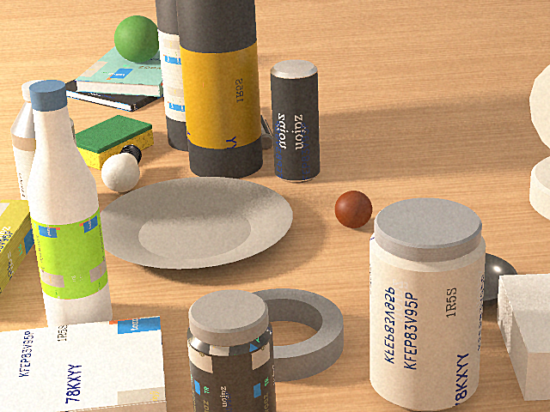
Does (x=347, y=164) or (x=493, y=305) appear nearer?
(x=493, y=305)

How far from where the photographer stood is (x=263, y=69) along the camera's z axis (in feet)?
5.309

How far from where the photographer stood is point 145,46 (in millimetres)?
1547

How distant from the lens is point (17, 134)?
3.777 feet

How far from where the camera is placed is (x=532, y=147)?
1.331 metres

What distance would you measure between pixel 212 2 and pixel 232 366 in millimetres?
513

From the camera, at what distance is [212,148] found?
126.7 cm

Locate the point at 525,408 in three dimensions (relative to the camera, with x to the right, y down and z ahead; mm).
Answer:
(200, 162, 879)

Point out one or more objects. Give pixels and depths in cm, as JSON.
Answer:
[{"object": "ball", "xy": [137, 39], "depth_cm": 154.0}, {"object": "jar", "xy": [231, 353], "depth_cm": 79.8}]

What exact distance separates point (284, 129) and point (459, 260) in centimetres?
45.2

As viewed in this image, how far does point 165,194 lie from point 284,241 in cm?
16.3

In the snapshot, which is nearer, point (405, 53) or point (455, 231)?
point (455, 231)

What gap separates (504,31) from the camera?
5.672 feet

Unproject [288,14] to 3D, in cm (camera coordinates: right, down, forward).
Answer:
(2.2, -32.4, 185.7)

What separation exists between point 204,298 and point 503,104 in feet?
2.455

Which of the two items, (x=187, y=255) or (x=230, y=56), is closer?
(x=187, y=255)

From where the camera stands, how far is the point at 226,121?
1250 millimetres

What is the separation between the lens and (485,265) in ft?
3.461
